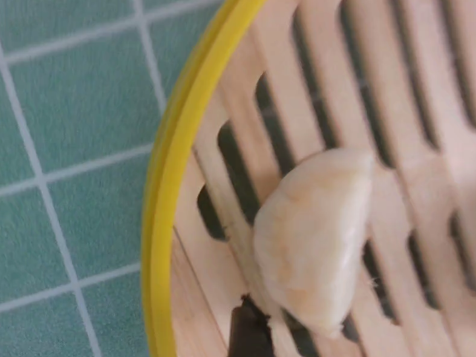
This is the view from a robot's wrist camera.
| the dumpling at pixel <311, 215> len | 2.0 in |
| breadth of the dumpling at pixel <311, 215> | 1.2 in |
